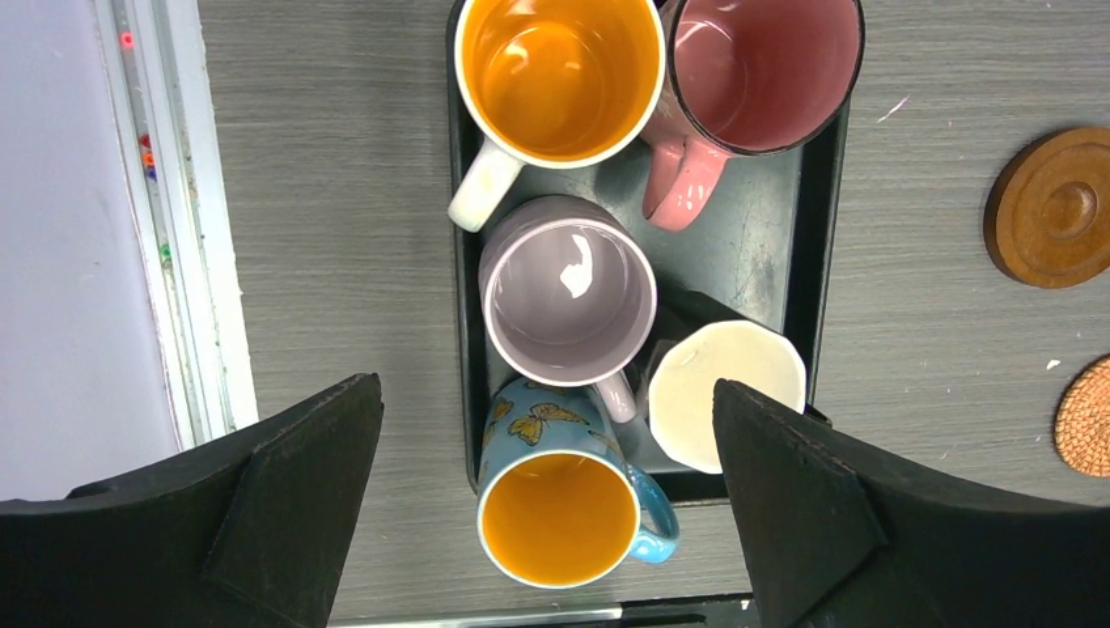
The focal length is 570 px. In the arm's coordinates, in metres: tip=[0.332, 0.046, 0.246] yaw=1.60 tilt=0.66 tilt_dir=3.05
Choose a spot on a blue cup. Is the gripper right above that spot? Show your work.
Blue cup: at (564, 496)
Going straight down, the gripper lands at: (520, 269)
Gap right in the image: about 0.023 m
Gap up in the image: about -0.138 m
Image right, in the arm's axes = (cos(yaw), sin(yaw)) = (cos(1.60), sin(1.60)) = (-0.029, 1.000)
Image up, in the arm's axes = (-sin(yaw), cos(yaw)) = (-1.000, -0.029)
Move = gap right * image right + gap up * image up = 0.023 * (-0.029, 1.000) + (-0.138) * (-1.000, -0.029) = (0.137, 0.027) m
Goal = tip + move = (0.332, 0.046) + (0.137, 0.027) = (0.469, 0.073) m
Length of the move = sqrt(0.137^2 + 0.027^2) = 0.140 m
Lined up (within 0.02 m)? 0.140 >= 0.02, so no
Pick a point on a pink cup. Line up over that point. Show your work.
Pink cup: at (765, 55)
Going straight down, the gripper lands at: (520, 269)
Gap right in the image: about 0.137 m
Gap up in the image: about 0.124 m
Image right, in the arm's axes = (cos(yaw), sin(yaw)) = (cos(1.60), sin(1.60)) = (-0.029, 1.000)
Image up, in the arm's axes = (-sin(yaw), cos(yaw)) = (-1.000, -0.029)
Move = gap right * image right + gap up * image up = 0.137 * (-0.029, 1.000) + 0.124 * (-1.000, -0.029) = (-0.128, 0.133) m
Goal = tip + move = (0.332, 0.046) + (-0.128, 0.133) = (0.204, 0.179) m
Length of the move = sqrt((-0.128)^2 + 0.133^2) = 0.185 m
Lined up before moving (within 0.02 m)? 0.185 >= 0.02, so no
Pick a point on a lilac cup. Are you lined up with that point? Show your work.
Lilac cup: at (564, 271)
Going straight down, the gripper lands at: (520, 269)
Gap right in the image: about 0.029 m
Gap up in the image: about -0.002 m
Image right, in the arm's axes = (cos(yaw), sin(yaw)) = (cos(1.60), sin(1.60)) = (-0.029, 1.000)
Image up, in the arm's axes = (-sin(yaw), cos(yaw)) = (-1.000, -0.029)
Move = gap right * image right + gap up * image up = 0.029 * (-0.029, 1.000) + (-0.002) * (-1.000, -0.029) = (0.001, 0.029) m
Goal = tip + move = (0.332, 0.046) + (0.001, 0.029) = (0.333, 0.075) m
Length of the move = sqrt(0.001^2 + 0.029^2) = 0.029 m
Lined up (within 0.02 m)? 0.029 >= 0.02, so no
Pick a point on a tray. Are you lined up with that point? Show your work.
Tray: at (749, 255)
Going straight down, the gripper lands at: (520, 269)
Gap right in the image: about 0.155 m
Gap up in the image: about 0.007 m
Image right, in the arm's axes = (cos(yaw), sin(yaw)) = (cos(1.60), sin(1.60)) = (-0.029, 1.000)
Image up, in the arm's axes = (-sin(yaw), cos(yaw)) = (-1.000, -0.029)
Move = gap right * image right + gap up * image up = 0.155 * (-0.029, 1.000) + 0.007 * (-1.000, -0.029) = (-0.011, 0.155) m
Goal = tip + move = (0.332, 0.046) + (-0.011, 0.155) = (0.321, 0.201) m
Length of the move = sqrt((-0.011)^2 + 0.155^2) = 0.155 m
Lined up (within 0.02 m)? 0.155 >= 0.02, so no
